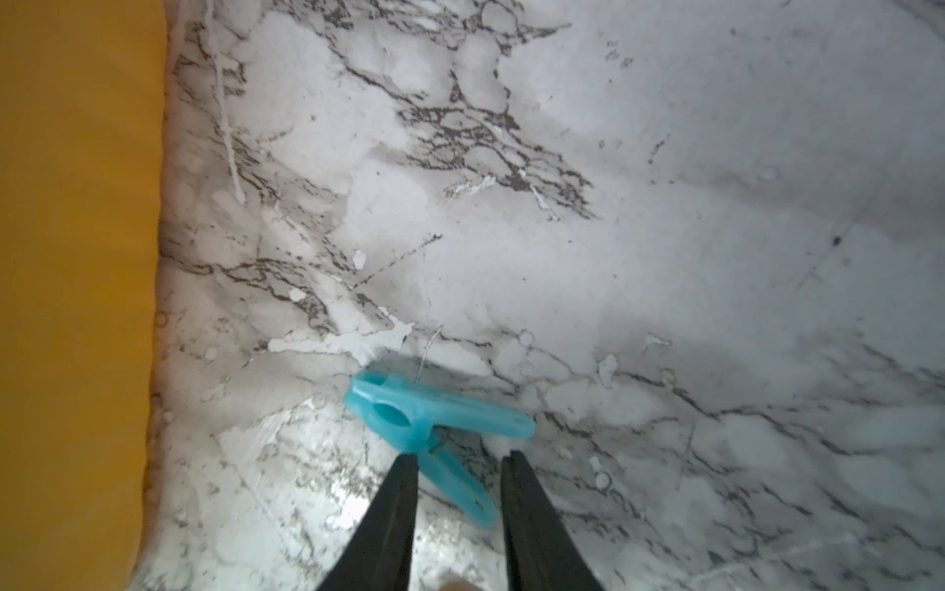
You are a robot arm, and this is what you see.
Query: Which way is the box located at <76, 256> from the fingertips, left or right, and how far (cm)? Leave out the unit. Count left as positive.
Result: 9
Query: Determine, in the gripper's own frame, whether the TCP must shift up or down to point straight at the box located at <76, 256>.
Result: up
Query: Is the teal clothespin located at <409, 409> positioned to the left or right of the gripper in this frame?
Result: left
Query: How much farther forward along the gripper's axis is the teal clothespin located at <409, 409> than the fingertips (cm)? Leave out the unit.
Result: 1
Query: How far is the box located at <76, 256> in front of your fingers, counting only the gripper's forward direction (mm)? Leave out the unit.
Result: 11
